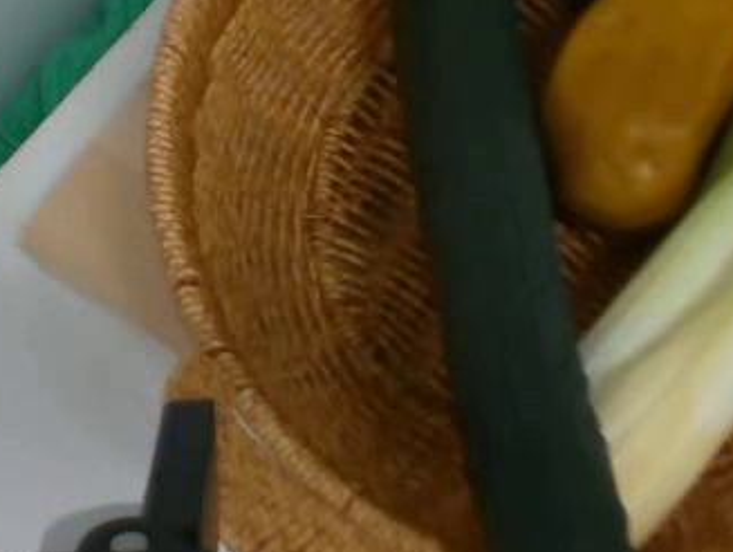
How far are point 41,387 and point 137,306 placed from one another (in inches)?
1.66

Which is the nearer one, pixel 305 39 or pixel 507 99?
pixel 507 99

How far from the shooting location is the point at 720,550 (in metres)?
0.38

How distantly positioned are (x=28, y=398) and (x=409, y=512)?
143 mm

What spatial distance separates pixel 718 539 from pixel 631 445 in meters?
0.05

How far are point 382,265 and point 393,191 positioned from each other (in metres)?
0.03

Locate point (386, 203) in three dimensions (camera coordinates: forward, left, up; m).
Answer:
(0.447, -0.007, 0.024)

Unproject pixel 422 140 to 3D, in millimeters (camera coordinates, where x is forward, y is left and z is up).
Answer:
(396, -16, 40)

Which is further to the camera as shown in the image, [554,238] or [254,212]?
[254,212]

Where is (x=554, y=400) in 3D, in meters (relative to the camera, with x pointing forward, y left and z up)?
(0.344, -0.047, -0.031)

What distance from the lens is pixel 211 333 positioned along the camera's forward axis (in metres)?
0.36

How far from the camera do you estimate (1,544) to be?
0.43 metres

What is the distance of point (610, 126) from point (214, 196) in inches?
4.74

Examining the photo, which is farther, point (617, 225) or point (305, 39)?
point (305, 39)

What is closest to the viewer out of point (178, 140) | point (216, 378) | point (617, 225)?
point (216, 378)

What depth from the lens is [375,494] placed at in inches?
15.19

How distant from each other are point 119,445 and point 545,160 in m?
0.17

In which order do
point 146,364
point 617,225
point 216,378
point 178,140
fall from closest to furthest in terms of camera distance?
point 216,378
point 178,140
point 617,225
point 146,364

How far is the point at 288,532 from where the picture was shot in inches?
12.55

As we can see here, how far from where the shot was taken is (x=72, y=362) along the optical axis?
1.472ft

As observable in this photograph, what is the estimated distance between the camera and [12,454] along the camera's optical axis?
0.44 metres

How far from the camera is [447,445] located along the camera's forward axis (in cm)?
42.0

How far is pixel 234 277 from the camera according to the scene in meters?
0.42
